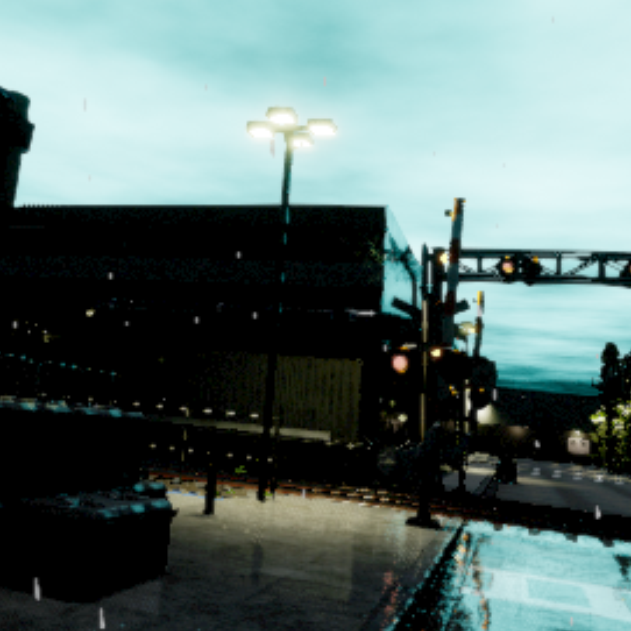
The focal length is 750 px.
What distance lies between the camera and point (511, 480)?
46.4 m

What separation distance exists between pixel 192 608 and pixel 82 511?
149cm

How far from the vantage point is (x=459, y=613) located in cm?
1074

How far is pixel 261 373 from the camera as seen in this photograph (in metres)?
26.5

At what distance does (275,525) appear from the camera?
15.1 m

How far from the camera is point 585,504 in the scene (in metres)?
35.8

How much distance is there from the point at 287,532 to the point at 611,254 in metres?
18.1

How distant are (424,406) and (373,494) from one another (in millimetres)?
5819

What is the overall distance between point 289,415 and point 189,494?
689 cm

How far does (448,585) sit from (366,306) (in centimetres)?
1898

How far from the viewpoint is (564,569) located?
51.7 ft

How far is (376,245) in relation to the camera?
30907 millimetres

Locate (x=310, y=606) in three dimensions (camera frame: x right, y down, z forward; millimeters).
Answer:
(-139, 3104, 8812)

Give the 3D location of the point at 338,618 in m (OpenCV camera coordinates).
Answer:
(0.16, 3.08, 8.46)

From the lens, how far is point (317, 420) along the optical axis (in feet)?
84.8

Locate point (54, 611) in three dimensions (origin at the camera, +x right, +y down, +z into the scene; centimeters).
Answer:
(-251, 273, 728)

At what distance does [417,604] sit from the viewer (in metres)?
10.4
